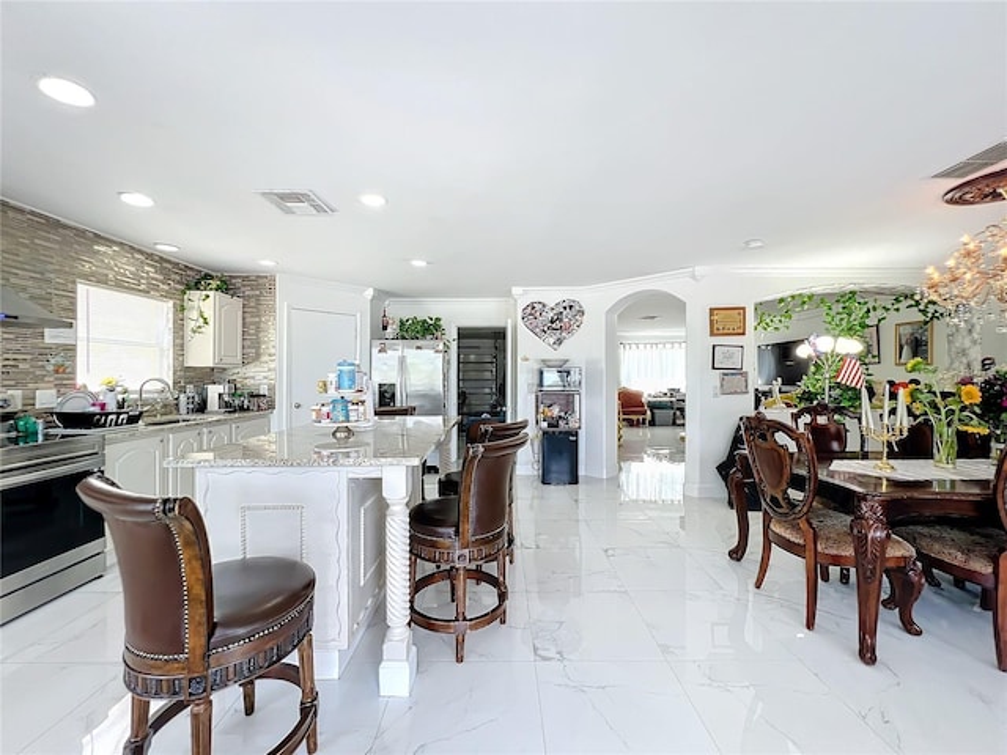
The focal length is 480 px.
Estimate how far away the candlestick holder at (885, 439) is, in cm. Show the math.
Edge pixels: (885, 422), (885, 472)
Actual size ≈ 27.8 cm
Size in pixels = 472 - 422 = 50 px
Depth = focal length × actual size / size in pixels = 480 × 27.8 / 50 = 266.9 cm
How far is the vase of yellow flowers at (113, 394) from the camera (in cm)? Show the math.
Edge pixels: (112, 377), (112, 411)
Actual size ≈ 26.4 cm
Size in pixels = 411 - 377 = 34 px
Depth = focal length × actual size / size in pixels = 480 × 26.4 / 34 = 372.7 cm
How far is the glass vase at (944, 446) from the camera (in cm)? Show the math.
Edge pixels: (945, 424), (946, 467)
Actual size ≈ 24.7 cm
Size in pixels = √((946 - 945)² + (467 - 424)²) = 43 px
Depth = focal length × actual size / size in pixels = 480 × 24.7 / 43 = 275.7 cm
